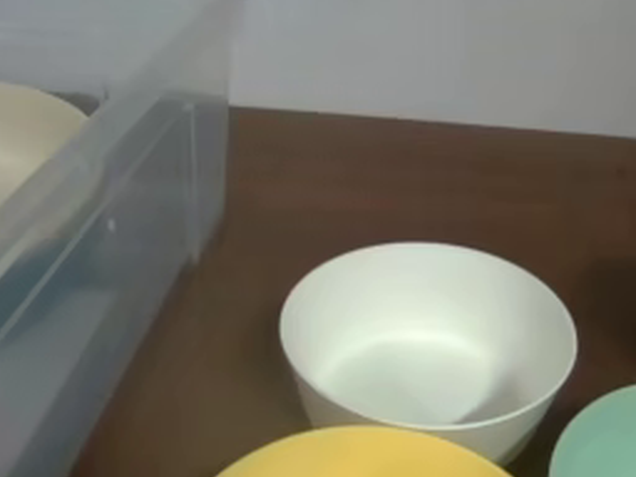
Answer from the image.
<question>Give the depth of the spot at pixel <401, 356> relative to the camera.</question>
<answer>371 millimetres</answer>
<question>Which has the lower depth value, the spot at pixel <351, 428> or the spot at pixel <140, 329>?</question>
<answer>the spot at pixel <351, 428></answer>
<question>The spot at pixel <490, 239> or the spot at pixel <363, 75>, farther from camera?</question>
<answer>the spot at pixel <363, 75></answer>
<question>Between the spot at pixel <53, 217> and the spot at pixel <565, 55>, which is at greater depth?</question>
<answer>the spot at pixel <565, 55></answer>
